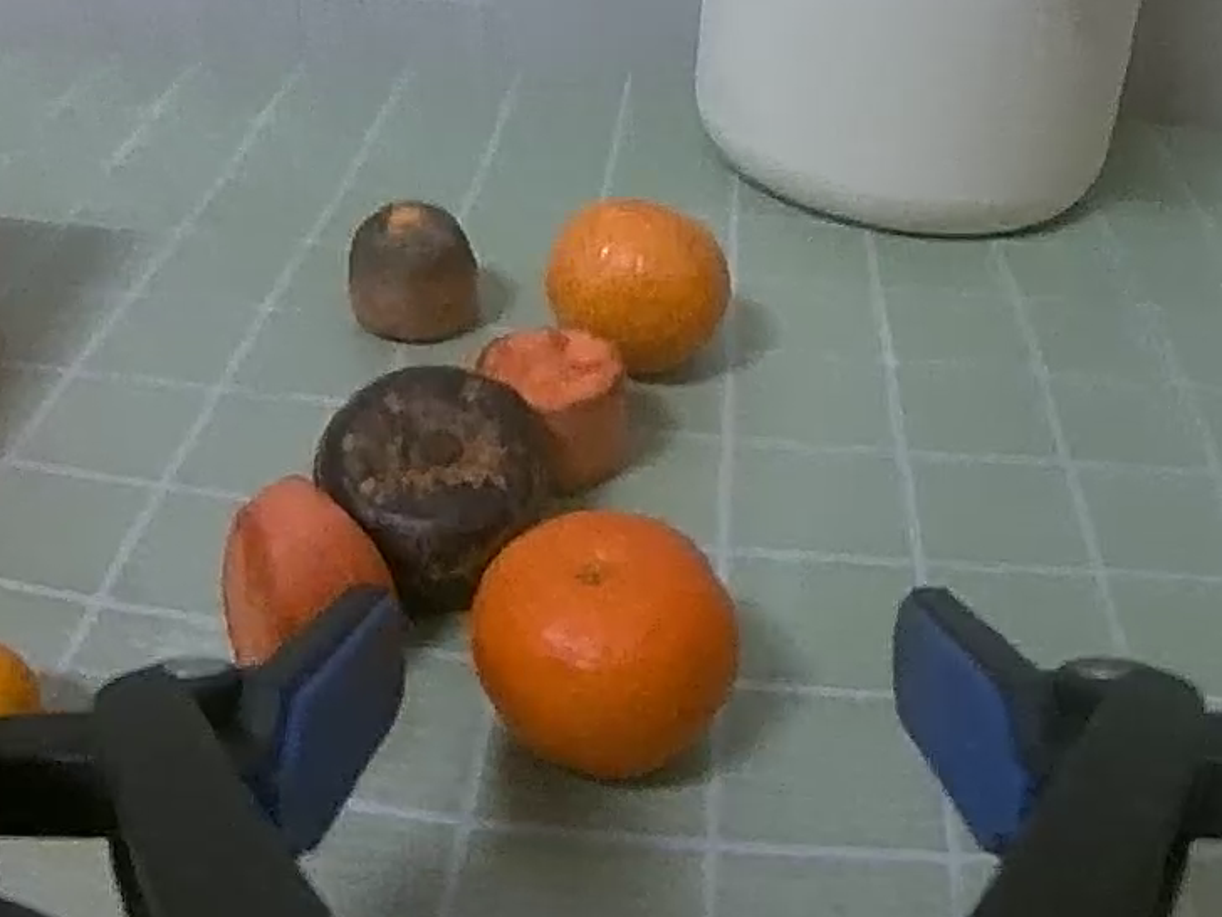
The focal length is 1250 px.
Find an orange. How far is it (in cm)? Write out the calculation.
Position in the image: (605, 634)
Endpoints: (531, 531), (679, 753)
Span in pixels = sqrt((679 - 531)**2 + (753 - 531)**2) = 267 px
True span ~ 3.9 cm
Depth = focal length * true span / span in pixels = 1250 * 3.9 / 267 = 18.3 cm
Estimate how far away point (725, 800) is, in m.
0.184
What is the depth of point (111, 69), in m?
0.426
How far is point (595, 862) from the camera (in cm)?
17.3
